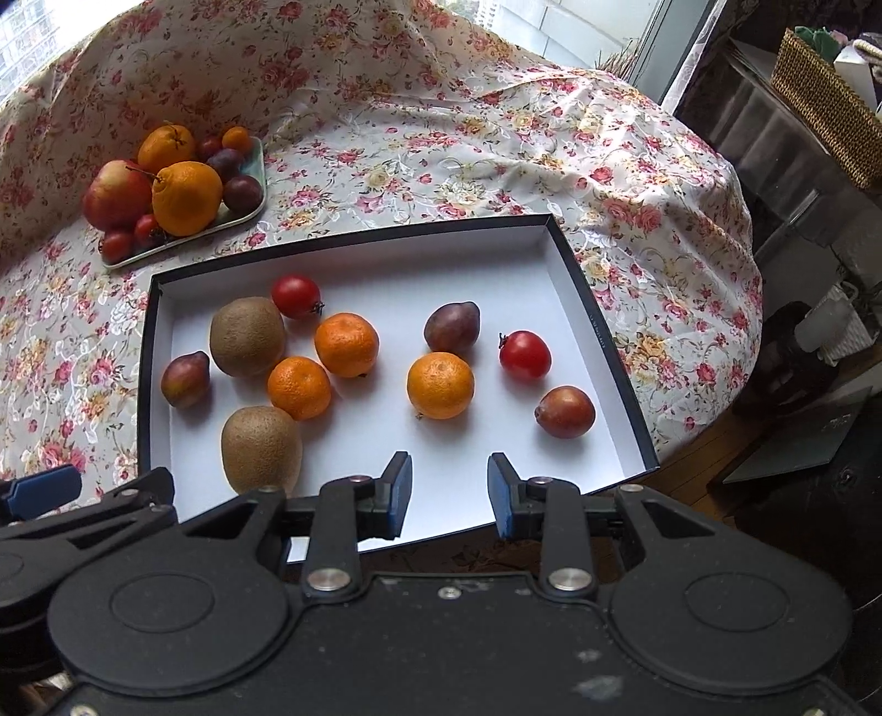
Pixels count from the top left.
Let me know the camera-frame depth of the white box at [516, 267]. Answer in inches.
13.5
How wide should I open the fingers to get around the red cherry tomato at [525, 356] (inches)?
1.4
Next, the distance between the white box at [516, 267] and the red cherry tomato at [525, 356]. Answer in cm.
10.1
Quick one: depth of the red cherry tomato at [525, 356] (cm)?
28.0
